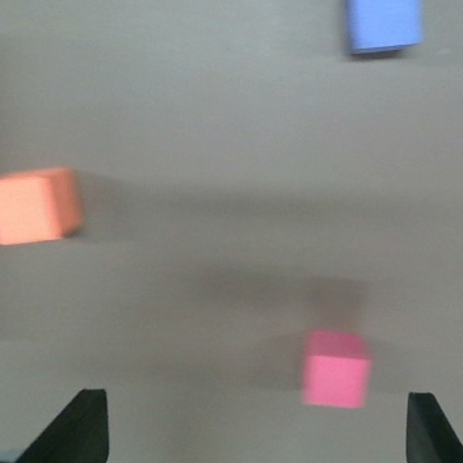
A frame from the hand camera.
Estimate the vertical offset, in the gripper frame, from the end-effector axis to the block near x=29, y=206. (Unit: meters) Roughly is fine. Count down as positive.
-0.04
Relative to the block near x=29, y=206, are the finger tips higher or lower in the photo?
lower
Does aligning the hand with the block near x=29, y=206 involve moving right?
no
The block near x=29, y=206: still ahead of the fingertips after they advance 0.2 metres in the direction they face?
yes
